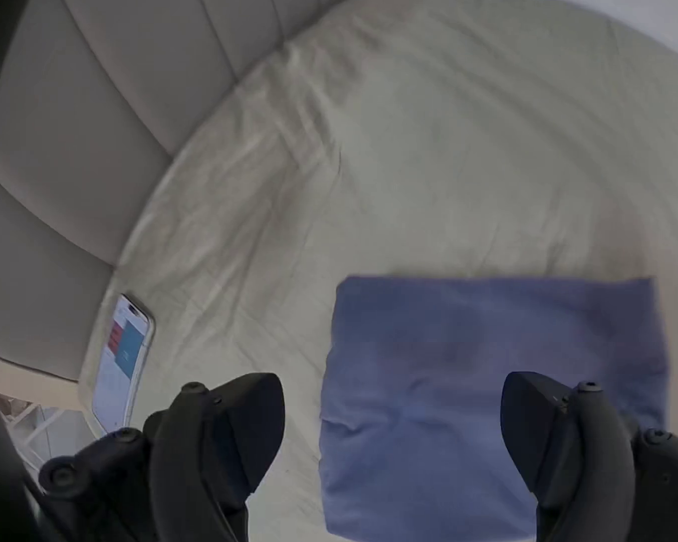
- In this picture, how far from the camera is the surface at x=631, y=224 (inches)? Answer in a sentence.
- The z-distance from the camera to the surface at x=631, y=224 is 6.0 inches.
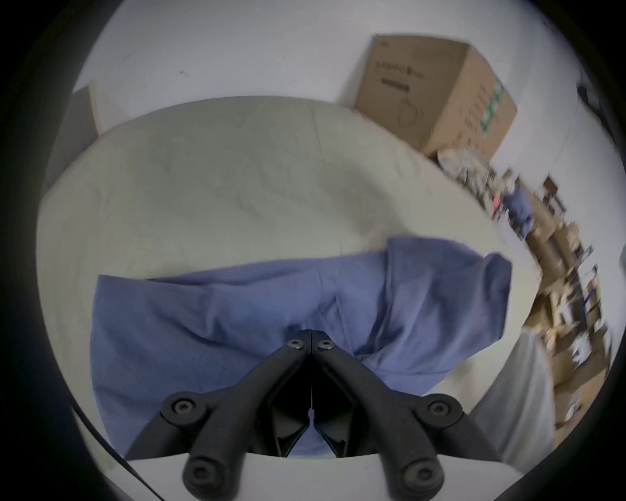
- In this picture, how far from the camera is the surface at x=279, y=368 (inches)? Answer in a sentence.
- The z-distance from the camera to the surface at x=279, y=368 is 2.7 inches.
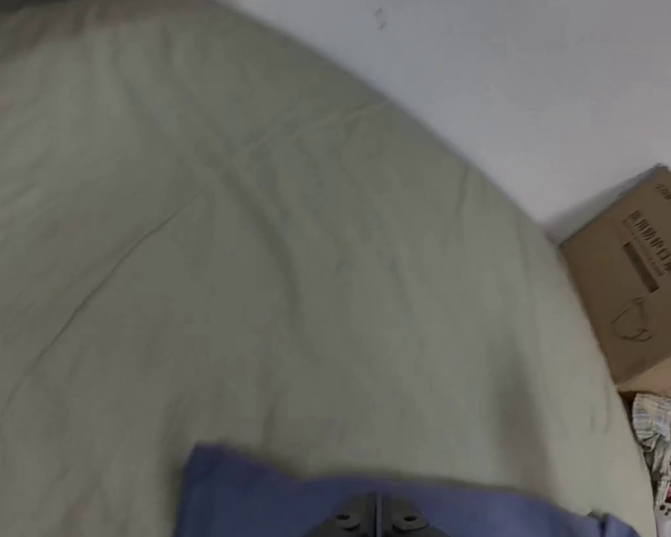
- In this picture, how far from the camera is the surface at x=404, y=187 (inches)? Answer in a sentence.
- The z-distance from the camera to the surface at x=404, y=187 is 22.6 inches.
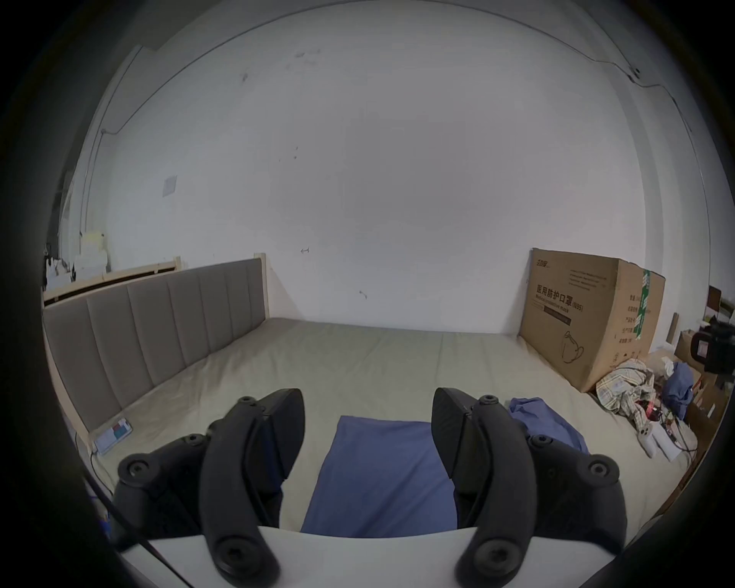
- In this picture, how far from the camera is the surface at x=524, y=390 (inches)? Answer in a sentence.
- The z-distance from the camera to the surface at x=524, y=390 is 22.5 inches.
